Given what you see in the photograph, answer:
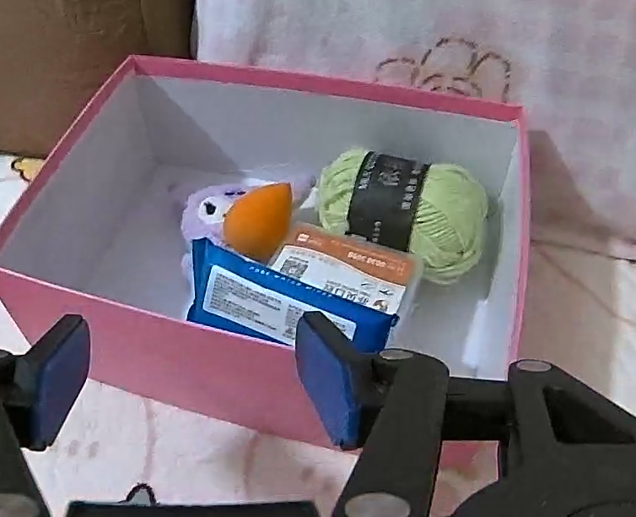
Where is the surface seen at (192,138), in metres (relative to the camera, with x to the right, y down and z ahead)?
(-0.097, -0.094, 0.478)

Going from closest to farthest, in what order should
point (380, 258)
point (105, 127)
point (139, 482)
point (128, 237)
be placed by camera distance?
point (139, 482)
point (380, 258)
point (105, 127)
point (128, 237)

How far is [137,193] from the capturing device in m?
0.48

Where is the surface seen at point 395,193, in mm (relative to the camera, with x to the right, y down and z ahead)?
(48, -39, 388)

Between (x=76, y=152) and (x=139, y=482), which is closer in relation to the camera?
(x=139, y=482)

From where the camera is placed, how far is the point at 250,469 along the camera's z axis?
35.5 cm

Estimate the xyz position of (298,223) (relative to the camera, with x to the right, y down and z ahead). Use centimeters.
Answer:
(-1.3, -2.3, 40.6)

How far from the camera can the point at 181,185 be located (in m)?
0.49

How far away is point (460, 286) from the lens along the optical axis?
16.81 inches

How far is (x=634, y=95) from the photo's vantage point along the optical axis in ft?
1.22

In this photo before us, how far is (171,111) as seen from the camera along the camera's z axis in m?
0.46

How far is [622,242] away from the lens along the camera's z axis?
43.8 centimetres

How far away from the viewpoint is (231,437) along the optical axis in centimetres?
36.7

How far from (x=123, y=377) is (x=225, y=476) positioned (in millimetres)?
87

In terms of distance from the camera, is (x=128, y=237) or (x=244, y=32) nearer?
(x=244, y=32)

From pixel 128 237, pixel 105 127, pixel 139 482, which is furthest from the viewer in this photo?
pixel 128 237

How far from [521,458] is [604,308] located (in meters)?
0.39

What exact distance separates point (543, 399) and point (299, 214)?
35.9 cm

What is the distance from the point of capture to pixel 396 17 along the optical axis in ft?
1.26

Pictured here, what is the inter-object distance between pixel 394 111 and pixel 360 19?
0.07 meters

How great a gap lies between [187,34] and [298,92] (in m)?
0.12

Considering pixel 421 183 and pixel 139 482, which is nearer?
pixel 139 482

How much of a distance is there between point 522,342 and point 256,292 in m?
0.18
